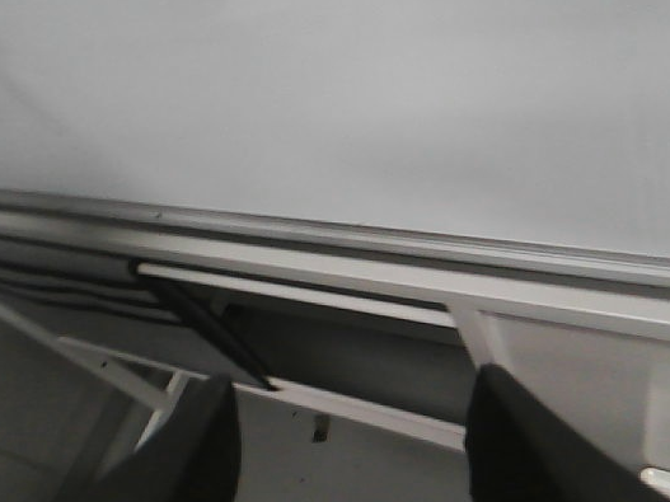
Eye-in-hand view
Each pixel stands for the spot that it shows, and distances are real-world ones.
The distance separating the spot at pixel (261, 388) and the spot at pixel (131, 122) is roughly 0.53 m.
From where the picture was taken, the spot at pixel (261, 388) is about 0.81 m away.
From the spot at pixel (604, 47) to the spot at pixel (102, 245) it is 0.43 m.
The spot at pixel (378, 258) appears at a camera distance of 0.39 m.
From where the picture was taken, the spot at pixel (604, 47) is about 0.20 m away.
As for the spot at pixel (131, 122) and the spot at pixel (315, 463), the farther away is the spot at pixel (315, 463).
Looking through the camera, the spot at pixel (0, 31) is about 0.31 m away.
